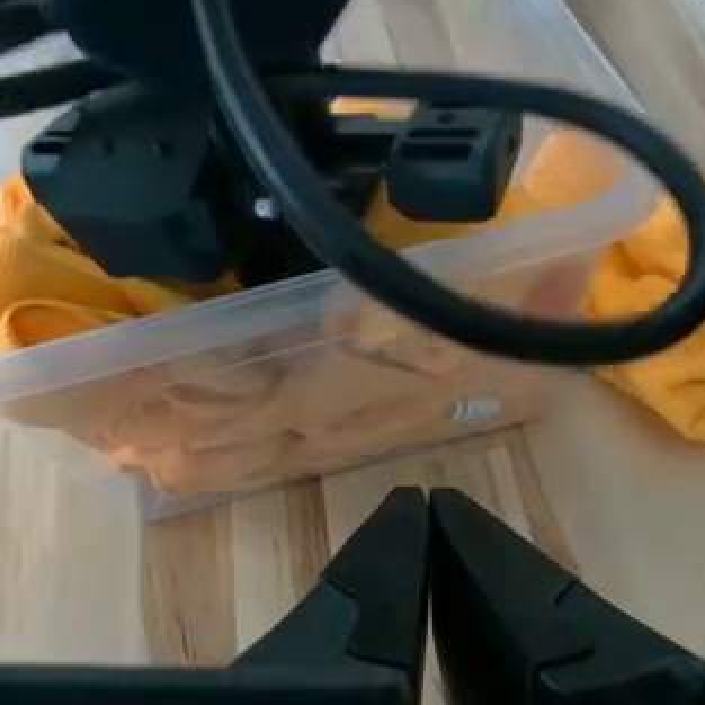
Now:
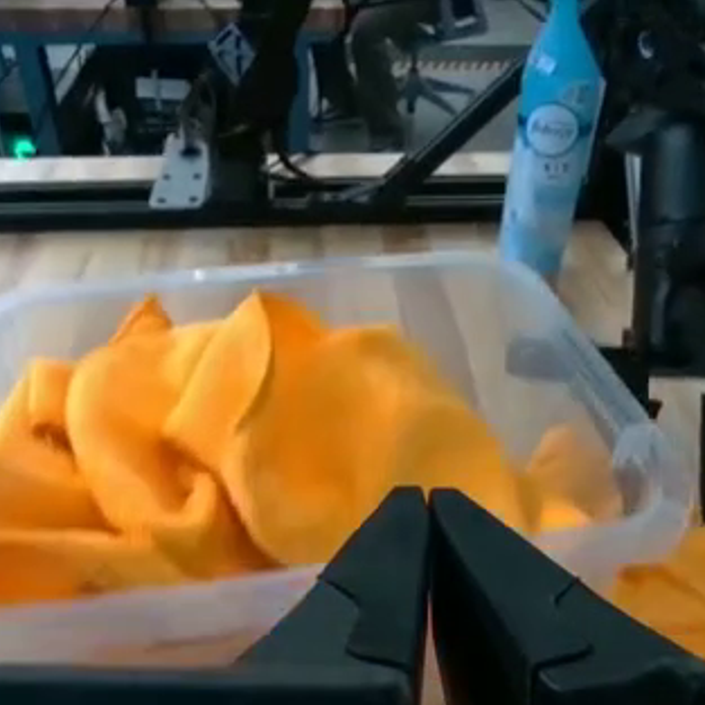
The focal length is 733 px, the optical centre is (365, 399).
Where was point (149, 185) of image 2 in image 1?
out of view
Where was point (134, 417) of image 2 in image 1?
hidden
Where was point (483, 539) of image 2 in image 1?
on the gripper
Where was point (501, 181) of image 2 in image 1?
out of view
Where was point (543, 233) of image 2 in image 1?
out of view
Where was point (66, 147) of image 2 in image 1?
out of view
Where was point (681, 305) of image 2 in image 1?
out of view
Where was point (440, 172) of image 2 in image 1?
out of view
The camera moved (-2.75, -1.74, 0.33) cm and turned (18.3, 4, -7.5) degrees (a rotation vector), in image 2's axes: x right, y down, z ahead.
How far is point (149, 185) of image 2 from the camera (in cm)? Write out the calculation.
Same point in image 1: out of view, so can't triangulate
Estimated depth ≈ 73.1 cm
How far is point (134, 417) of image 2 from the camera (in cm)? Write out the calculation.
Same point in image 1: hidden, so can't triangulate
Estimated depth ≈ 26.5 cm
